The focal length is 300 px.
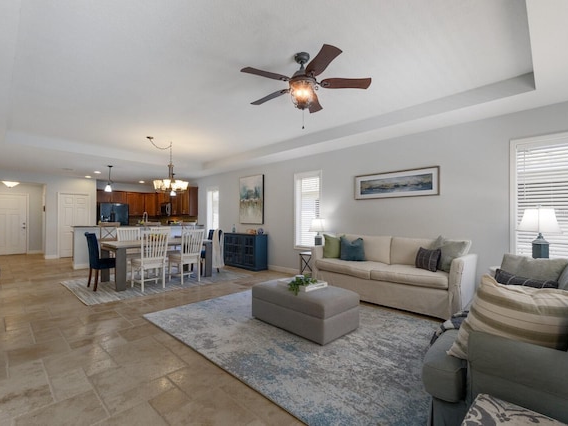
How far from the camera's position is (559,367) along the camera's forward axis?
1.14 metres

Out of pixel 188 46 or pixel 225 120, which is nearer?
pixel 188 46

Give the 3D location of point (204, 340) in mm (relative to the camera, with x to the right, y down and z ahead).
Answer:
(-774, 1235, 2861)

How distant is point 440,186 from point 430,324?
198 cm

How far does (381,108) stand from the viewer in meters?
4.00

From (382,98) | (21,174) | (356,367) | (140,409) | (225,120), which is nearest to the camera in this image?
(140,409)

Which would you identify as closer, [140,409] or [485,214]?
[140,409]

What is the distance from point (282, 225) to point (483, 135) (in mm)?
3943

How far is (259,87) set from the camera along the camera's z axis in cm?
331

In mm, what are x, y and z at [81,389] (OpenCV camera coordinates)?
(-1421, 1236, 2046)

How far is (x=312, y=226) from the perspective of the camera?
5.54 metres

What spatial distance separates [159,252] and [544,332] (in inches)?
198

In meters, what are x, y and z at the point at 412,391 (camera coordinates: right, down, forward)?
(0.88, 1.23, 2.06)

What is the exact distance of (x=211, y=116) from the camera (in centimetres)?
420

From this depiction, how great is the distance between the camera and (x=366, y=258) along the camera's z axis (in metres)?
4.70

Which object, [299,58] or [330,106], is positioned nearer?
[299,58]

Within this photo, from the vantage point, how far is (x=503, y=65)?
292 centimetres

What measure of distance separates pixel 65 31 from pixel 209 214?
6759 mm

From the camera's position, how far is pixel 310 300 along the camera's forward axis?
112 inches

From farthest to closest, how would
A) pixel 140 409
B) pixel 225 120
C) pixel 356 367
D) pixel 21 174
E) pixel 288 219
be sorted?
pixel 21 174 > pixel 288 219 > pixel 225 120 > pixel 356 367 > pixel 140 409

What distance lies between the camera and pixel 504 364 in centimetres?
124

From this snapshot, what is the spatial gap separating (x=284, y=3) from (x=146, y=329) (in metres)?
3.25

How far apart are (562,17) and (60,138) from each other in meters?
6.71
